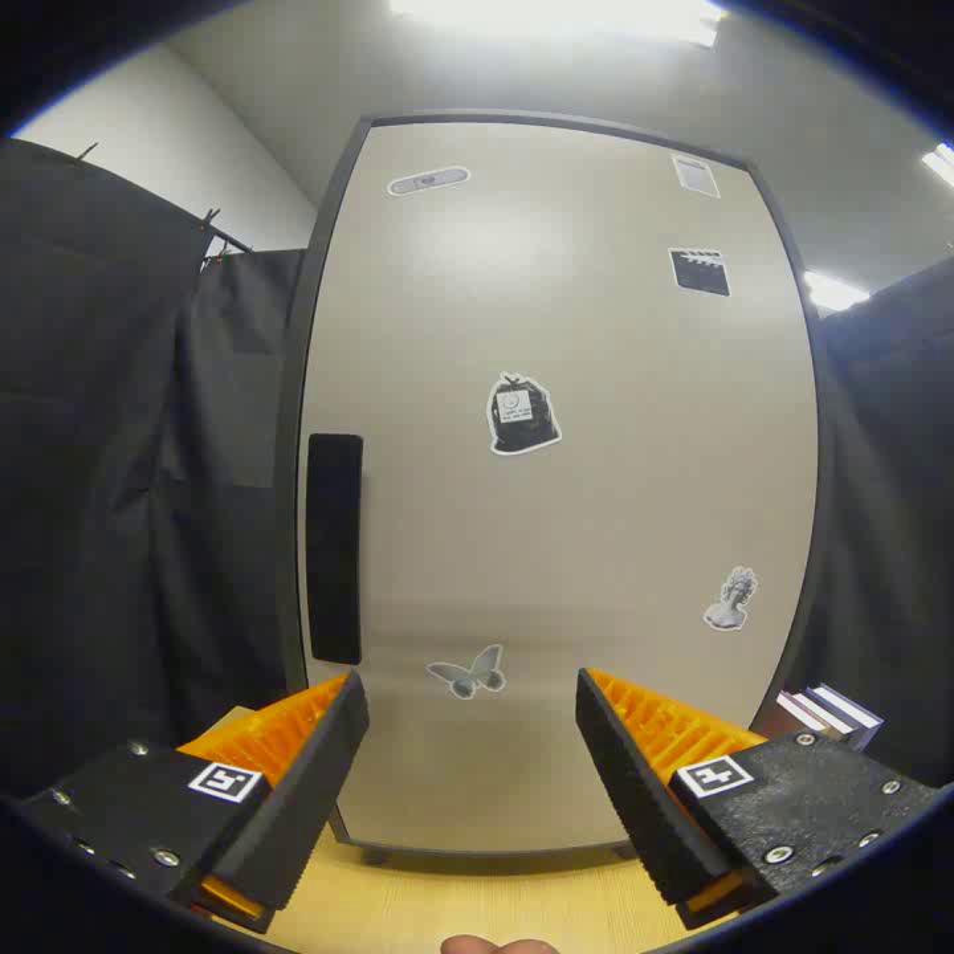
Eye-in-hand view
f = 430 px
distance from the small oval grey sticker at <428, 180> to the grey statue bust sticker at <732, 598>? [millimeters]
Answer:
403 mm
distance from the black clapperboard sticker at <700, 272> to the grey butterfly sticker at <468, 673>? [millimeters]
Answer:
350 mm
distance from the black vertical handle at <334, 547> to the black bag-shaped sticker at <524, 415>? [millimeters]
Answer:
137 mm
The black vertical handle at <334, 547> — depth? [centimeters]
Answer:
22.6 cm
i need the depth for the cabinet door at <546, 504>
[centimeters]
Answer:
24.9 cm
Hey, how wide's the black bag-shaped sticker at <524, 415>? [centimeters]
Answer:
3.8 cm
